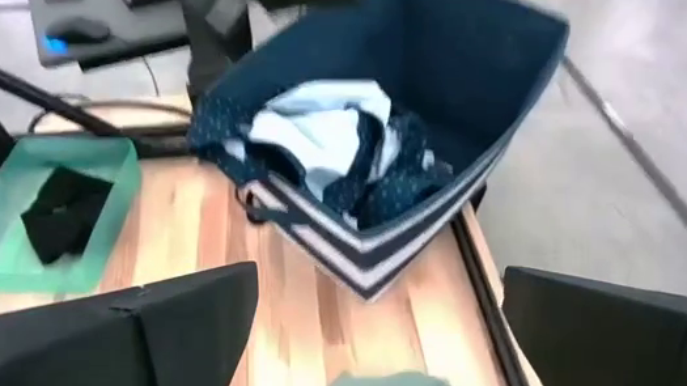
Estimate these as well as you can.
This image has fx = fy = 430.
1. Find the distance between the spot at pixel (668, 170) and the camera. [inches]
77.0 inches.
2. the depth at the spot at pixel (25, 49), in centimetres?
237.2 centimetres.
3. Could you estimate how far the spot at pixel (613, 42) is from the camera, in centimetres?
263.0 centimetres.
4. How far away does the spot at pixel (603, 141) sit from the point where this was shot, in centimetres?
207.0 centimetres.
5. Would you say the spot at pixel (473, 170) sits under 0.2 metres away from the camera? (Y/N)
N.
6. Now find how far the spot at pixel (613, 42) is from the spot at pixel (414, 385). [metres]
2.879 metres.
